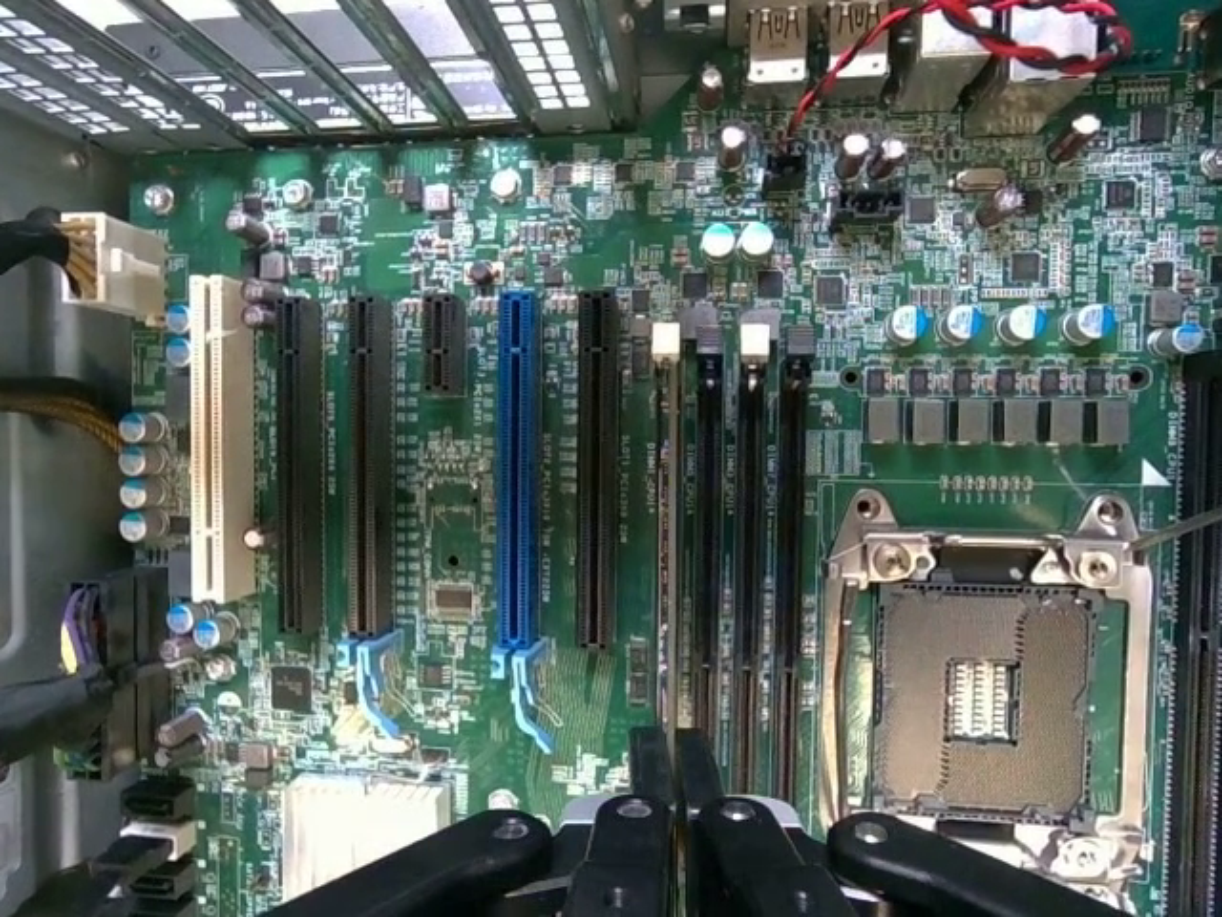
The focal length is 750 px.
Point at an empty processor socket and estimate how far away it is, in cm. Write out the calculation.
Location: (982, 671)
Endpoints: (977, 814), (988, 587)
Size in pixels = √((988 - 977)² + (814 - 587)²) = 227 px
Physical size ≈ 5.7 cm
Distance from the camera = focal length × physical size / size in pixels = 750 × 5.7 / 227 = 18.8 cm
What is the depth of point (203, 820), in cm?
21.5
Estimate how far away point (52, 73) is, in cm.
16.6
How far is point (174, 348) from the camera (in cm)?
20.3
